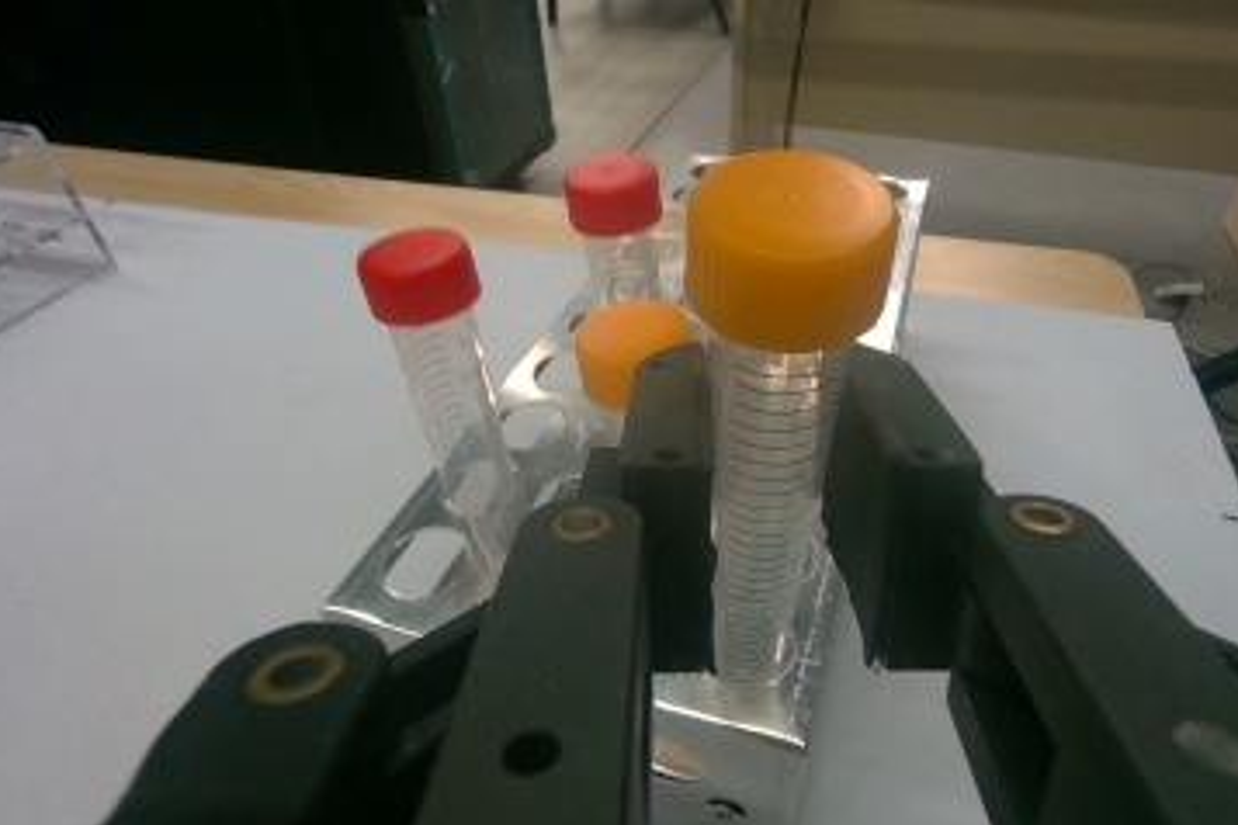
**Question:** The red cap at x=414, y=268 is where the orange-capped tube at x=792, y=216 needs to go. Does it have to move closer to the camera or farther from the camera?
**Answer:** farther

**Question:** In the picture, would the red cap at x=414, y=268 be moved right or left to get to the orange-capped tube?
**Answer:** right

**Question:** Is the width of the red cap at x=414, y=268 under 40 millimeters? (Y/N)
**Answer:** Y

